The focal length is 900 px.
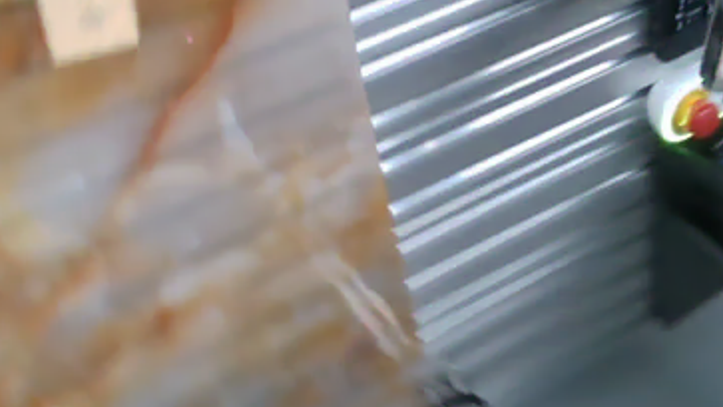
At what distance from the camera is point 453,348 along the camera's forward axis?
76.0 centimetres

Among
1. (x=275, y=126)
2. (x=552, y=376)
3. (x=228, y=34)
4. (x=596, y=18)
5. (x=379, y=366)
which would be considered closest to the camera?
(x=228, y=34)

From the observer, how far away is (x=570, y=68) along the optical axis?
647 mm

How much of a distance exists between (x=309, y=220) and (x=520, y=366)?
0.32m

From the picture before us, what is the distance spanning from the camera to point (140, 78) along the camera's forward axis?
1.580ft

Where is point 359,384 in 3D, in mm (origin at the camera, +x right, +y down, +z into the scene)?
(-2, 144, 721)

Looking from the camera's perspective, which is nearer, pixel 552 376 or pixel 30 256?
pixel 30 256

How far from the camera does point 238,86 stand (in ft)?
1.69

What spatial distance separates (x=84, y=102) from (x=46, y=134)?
0.085 feet

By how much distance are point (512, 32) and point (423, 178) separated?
0.12 m

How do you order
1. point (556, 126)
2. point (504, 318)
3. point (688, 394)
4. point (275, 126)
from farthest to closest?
point (688, 394) → point (504, 318) → point (556, 126) → point (275, 126)

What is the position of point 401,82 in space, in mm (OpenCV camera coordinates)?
(25, -77, 575)

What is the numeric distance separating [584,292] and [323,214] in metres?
0.32

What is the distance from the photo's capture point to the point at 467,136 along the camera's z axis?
0.63 m

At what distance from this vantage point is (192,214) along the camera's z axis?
54.8 centimetres

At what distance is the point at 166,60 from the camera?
48.4 centimetres

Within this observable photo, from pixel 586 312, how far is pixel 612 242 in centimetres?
7.9

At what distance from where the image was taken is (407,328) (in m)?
0.71

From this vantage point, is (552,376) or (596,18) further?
(552,376)

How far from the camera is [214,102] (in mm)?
513

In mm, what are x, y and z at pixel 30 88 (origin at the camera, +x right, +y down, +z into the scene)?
(-167, -58, 455)

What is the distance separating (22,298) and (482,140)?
323mm

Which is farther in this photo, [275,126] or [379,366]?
[379,366]
